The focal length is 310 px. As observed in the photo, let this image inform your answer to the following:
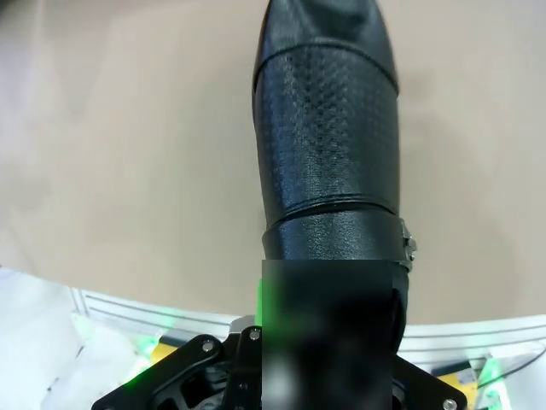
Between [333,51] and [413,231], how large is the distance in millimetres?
165

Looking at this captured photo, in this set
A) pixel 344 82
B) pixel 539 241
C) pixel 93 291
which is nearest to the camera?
pixel 344 82

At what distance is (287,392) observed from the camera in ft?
0.252

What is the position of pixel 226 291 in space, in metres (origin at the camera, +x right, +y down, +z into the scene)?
(-0.044, 0.075, 0.282)

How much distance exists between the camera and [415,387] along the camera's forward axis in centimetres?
7.6

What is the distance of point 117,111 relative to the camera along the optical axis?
24.5 centimetres

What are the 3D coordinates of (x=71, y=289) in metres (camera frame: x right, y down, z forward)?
(-0.427, 0.166, 0.542)

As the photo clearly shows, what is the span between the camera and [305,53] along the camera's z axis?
0.118 meters

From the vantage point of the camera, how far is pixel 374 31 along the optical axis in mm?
127

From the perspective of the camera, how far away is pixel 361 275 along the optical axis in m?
0.096

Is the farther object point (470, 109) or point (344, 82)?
point (470, 109)

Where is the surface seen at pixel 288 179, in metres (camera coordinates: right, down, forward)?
(0.006, -0.013, 0.122)

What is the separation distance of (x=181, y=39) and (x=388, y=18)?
0.161m

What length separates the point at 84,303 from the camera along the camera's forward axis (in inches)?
21.44

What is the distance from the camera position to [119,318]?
1.738 ft

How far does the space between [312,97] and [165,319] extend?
49.7 cm

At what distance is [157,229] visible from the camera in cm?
27.5

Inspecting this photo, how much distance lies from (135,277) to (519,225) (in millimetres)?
377

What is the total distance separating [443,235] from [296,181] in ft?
0.556

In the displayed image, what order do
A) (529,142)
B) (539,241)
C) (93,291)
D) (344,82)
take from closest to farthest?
(344,82)
(529,142)
(539,241)
(93,291)

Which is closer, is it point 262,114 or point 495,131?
point 262,114

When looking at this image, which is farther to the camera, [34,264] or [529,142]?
[34,264]

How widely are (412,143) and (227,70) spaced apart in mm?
149
